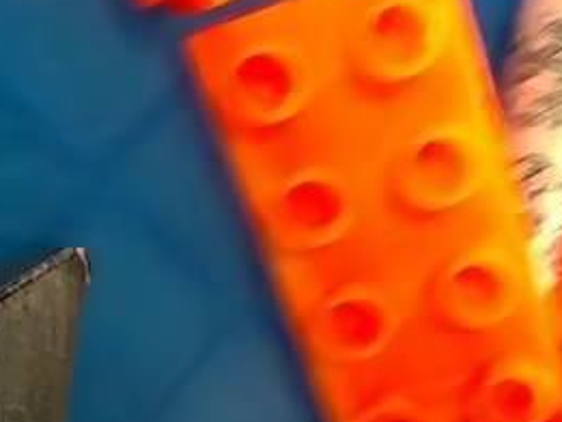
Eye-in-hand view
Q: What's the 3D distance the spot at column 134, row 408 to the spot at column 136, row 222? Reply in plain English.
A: They're about 2.4 centimetres apart.
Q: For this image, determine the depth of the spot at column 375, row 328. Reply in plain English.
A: 10.1 centimetres.
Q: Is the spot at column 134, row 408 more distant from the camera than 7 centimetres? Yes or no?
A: yes
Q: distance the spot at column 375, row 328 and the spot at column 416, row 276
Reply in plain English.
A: My estimate is 0.8 centimetres.
